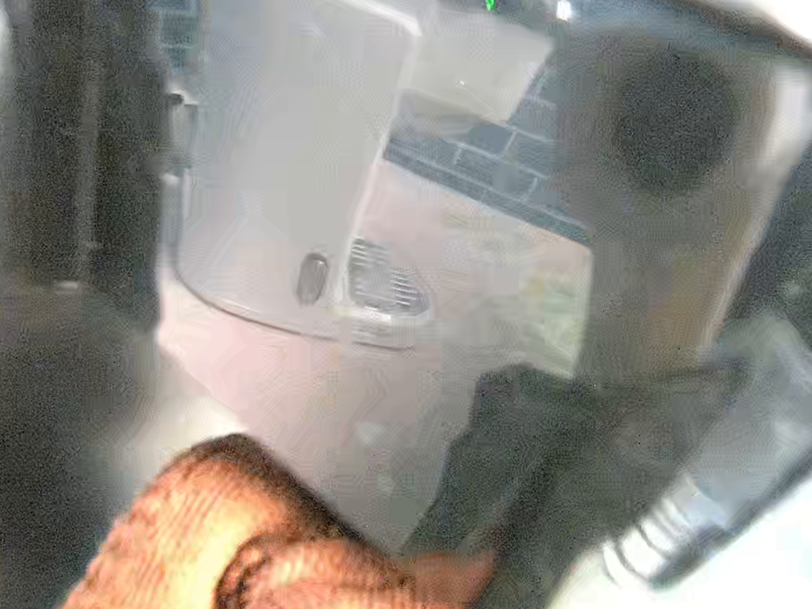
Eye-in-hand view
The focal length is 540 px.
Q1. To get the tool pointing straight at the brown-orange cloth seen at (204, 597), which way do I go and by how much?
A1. You'd go 2.2 cm left and 2.3 cm up.

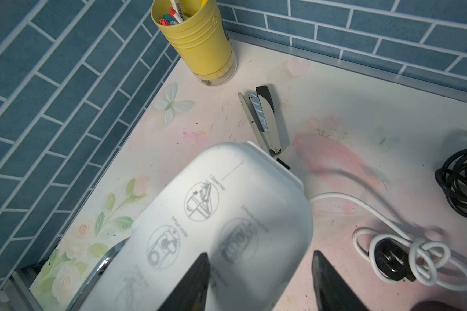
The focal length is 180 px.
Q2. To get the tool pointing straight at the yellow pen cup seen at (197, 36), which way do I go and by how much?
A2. You'd go 11.0 cm left and 12.2 cm up.

